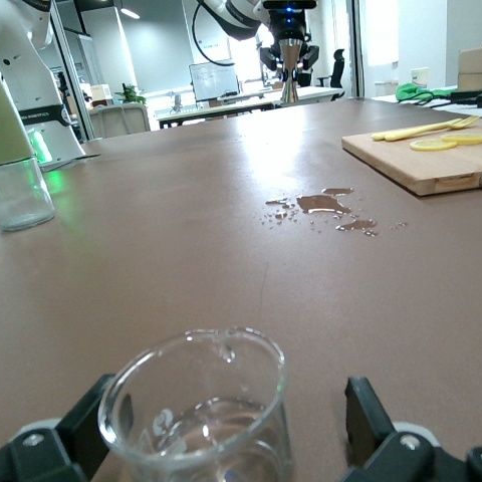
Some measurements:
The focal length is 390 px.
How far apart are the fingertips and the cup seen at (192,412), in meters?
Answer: 0.023 m
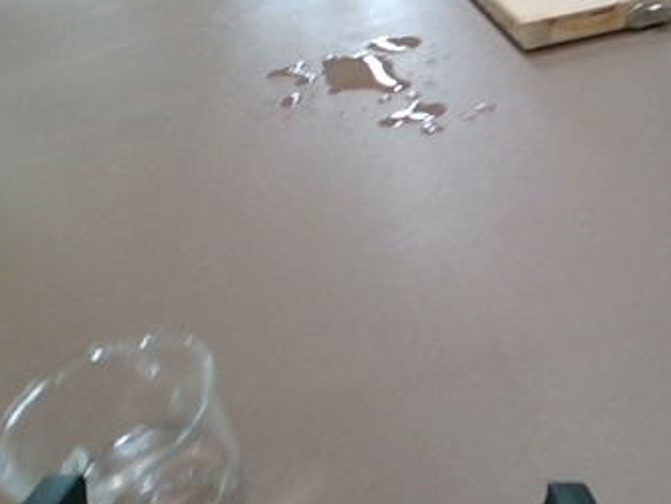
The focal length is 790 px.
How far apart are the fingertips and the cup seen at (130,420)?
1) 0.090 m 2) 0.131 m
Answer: 1
